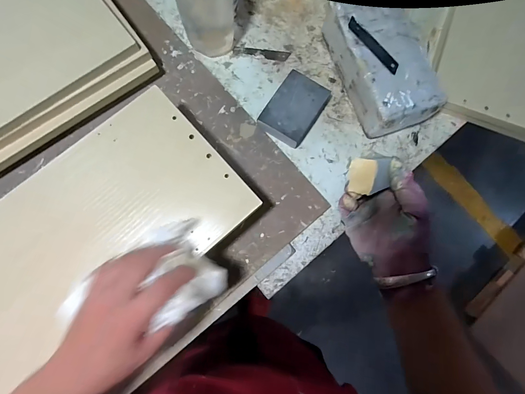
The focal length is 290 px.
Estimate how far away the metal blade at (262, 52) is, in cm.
47.5
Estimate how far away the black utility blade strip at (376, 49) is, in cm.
40.6
